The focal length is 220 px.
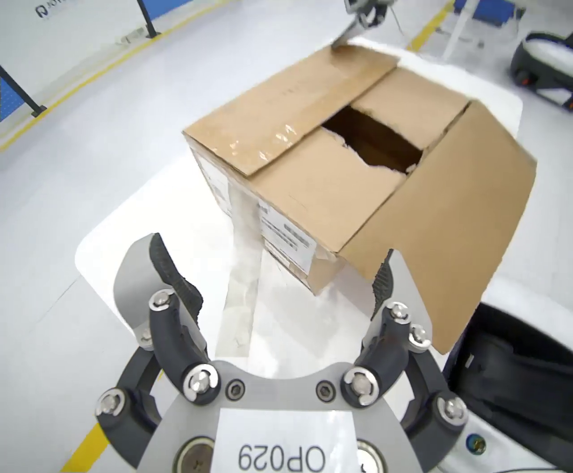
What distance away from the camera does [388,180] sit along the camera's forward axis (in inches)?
8.48

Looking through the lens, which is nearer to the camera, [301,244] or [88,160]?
[301,244]

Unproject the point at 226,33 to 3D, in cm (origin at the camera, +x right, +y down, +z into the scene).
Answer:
(-51.6, -208.9, 202.6)

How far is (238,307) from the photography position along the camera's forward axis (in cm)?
31.5

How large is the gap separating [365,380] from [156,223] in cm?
42.3

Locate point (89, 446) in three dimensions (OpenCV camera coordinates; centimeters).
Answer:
(-78.4, 85.0, 77.3)

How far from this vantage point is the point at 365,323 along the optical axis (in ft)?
0.994

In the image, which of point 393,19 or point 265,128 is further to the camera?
point 393,19

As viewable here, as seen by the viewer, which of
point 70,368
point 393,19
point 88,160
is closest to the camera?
point 70,368

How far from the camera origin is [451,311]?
0.170m

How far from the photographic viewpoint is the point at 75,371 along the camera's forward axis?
891mm

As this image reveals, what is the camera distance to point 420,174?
0.206 m

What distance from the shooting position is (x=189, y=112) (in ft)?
5.076

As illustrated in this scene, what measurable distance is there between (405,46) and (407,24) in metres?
0.484

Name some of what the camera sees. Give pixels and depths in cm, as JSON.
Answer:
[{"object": "brown cardboard box", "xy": [313, 188], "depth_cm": 21.2}]

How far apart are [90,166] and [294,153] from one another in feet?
5.884

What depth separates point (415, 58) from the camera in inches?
23.16

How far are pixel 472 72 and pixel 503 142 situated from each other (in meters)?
2.337
